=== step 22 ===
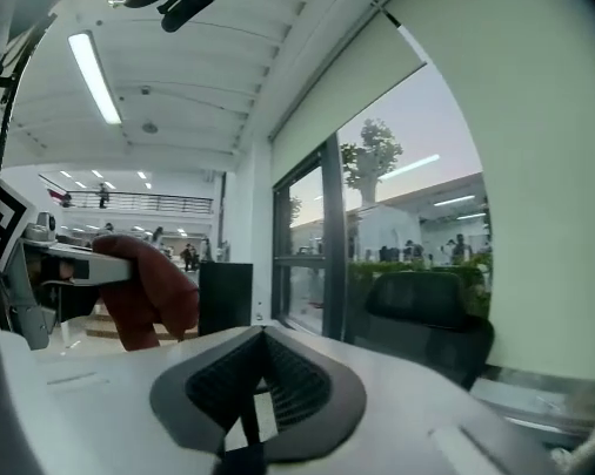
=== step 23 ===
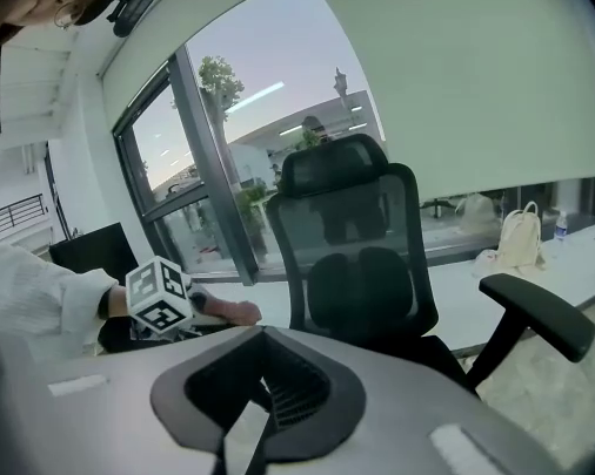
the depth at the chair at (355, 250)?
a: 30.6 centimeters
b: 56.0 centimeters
b
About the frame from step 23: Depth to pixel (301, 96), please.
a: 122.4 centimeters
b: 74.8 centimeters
b
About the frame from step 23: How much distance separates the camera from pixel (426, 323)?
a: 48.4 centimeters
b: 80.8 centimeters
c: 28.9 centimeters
a
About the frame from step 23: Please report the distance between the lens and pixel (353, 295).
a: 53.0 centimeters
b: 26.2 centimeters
a
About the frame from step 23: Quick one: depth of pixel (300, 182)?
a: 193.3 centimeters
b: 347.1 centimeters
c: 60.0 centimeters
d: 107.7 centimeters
c
